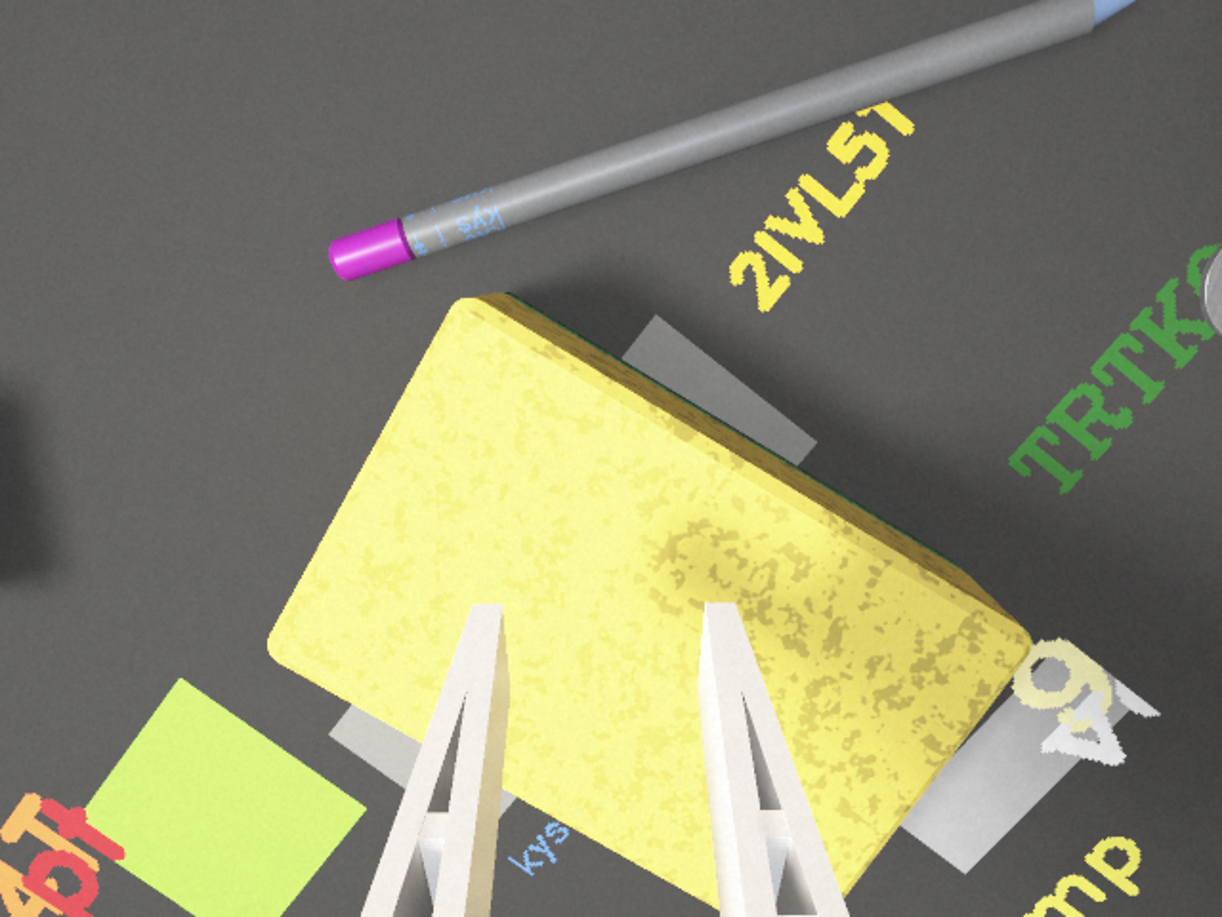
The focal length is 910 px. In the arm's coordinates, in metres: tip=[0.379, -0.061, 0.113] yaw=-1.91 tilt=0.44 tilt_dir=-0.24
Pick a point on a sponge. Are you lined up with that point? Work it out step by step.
Sponge: at (625, 589)
Where the gripper would land: (614, 560)
Gap right in the image ≈ 0.002 m
Gap up in the image ≈ -0.005 m
Image right, in the arm's axes = (cos(yaw), sin(yaw)) = (cos(-1.91), sin(-1.91)) = (-0.333, -0.943)
Image up, in the arm's axes = (-sin(yaw), cos(yaw)) = (0.943, -0.333)
Move = gap right × image right + gap up × image up = 0.002 × (-0.333, -0.943) + (-0.005) × (0.943, -0.333) = (-0.005, 0.000) m
Goal = tip + move = (0.379, -0.061) + (-0.005, 0.000) = (0.374, -0.061) m
Distance to move = √((-0.005)² + 0.000²) = 0.005 m
Lined up (within 0.02 m)? 0.005 < 0.02, so yes
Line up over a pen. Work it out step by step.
Pen: at (720, 132)
Where the gripper would land: (614, 560)
Gap right in the image ≈ 0.017 m
Gap up in the image ≈ 0.063 m
Image right, in the arm's axes = (cos(yaw), sin(yaw)) = (cos(-1.91), sin(-1.91)) = (-0.333, -0.943)
Image up, in the arm's axes = (-sin(yaw), cos(yaw)) = (0.943, -0.333)
Move = gap right × image right + gap up × image up = 0.017 × (-0.333, -0.943) + 0.063 × (0.943, -0.333) = (0.054, -0.037) m
Goal = tip + move = (0.379, -0.061) + (0.054, -0.037) = (0.433, -0.098) m
Distance to move = √(0.054² + (-0.037)²) = 0.065 m
Lined up before the move (within 0.02 m)? 0.065 ≥ 0.02, so no
